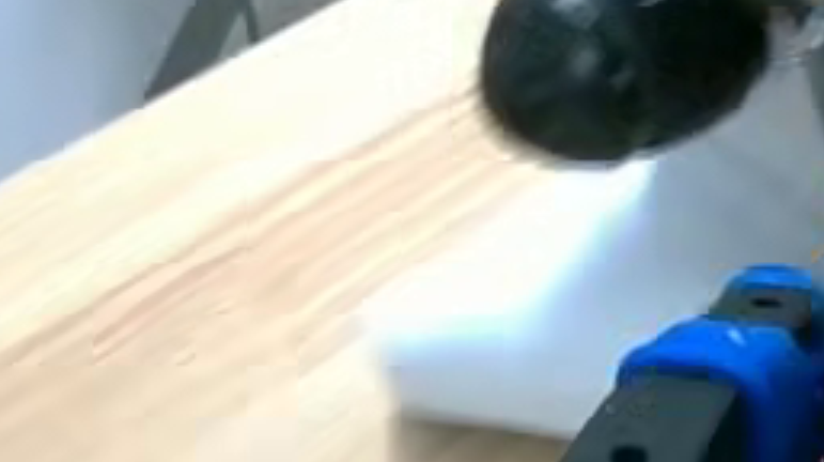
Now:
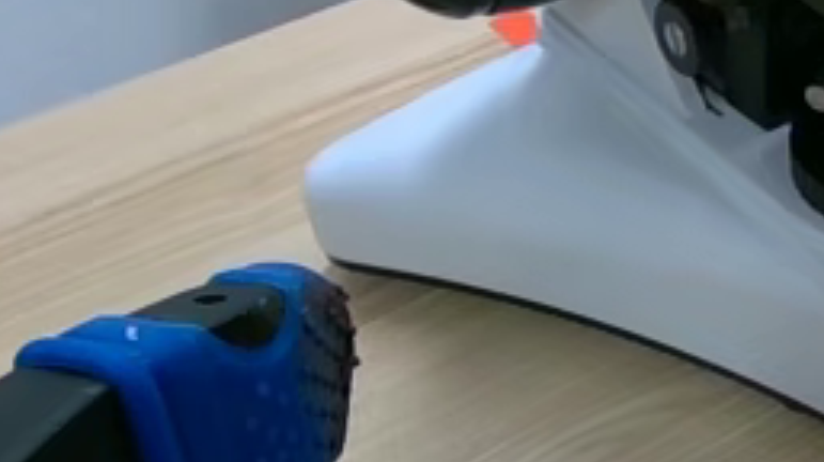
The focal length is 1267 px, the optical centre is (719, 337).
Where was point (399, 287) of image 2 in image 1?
[493, 432]
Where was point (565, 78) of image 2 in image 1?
[697, 196]
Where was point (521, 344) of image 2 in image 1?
out of view
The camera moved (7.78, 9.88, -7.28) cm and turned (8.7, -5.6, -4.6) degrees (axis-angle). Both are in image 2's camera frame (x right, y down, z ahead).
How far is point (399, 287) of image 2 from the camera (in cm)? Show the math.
Match in image 1: (493, 432)
Lens distortion: small
Without the rotation = (493, 432) rotated by (-8.7, 5.6, 4.6) degrees = (601, 613)
Disparity in y = 613 - 287 = 326 px
Pixels from centre = 613 - 337 = 276 px
Depth = (focal length * move down - pixels from centre * move ahead) / disparity = (1267 * 9.88 - 276 * (-7.28)) / 326 = (12517.96 - (-2009.28)) / 326 = 14527.24 / 326 = 44.6 cm
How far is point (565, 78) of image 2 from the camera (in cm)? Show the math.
Match in image 1: (697, 196)
Lens distortion: small
Without the rotation = (697, 196) rotated by (-8.7, 5.6, 4.6) degrees = (825, 392)
Disparity in y = 392 - 78 = 314 px
Pixels from centre = 392 - 337 = 55 px
Depth = (focal length * move down - pixels from centre * move ahead) / disparity = (1267 * 9.88 - 55 * (-7.28)) / 314 = (12517.96 - (-400.4)) / 314 = 12918.36 / 314 = 41.1 cm
